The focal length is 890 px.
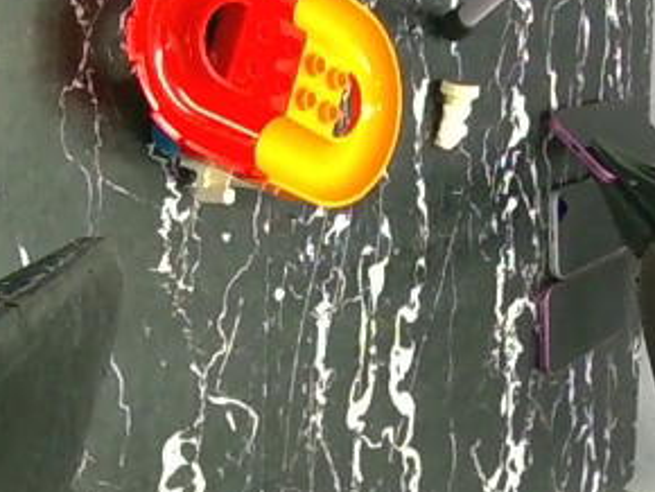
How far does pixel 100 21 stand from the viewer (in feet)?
1.16

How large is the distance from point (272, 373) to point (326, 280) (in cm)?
5.8

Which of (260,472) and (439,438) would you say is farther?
(439,438)

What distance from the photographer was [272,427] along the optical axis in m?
0.46

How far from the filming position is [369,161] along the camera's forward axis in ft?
1.39

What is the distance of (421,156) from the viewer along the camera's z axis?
532 mm

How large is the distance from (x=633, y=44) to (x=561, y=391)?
31.6cm

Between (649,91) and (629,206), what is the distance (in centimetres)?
25.8

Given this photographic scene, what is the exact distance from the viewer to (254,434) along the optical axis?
17.74 inches

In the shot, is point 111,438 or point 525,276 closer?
point 111,438

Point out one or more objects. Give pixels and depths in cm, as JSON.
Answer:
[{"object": "purple-edged slab", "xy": [588, 308], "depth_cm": 73.5}]

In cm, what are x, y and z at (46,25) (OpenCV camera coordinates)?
(-10.6, -8.3, 33.4)

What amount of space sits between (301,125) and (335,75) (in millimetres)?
27

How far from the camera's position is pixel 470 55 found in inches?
22.20

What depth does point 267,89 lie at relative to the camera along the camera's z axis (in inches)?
14.35

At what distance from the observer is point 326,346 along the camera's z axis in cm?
48.5

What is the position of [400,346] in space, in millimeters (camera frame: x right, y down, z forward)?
(45, 59, 539)
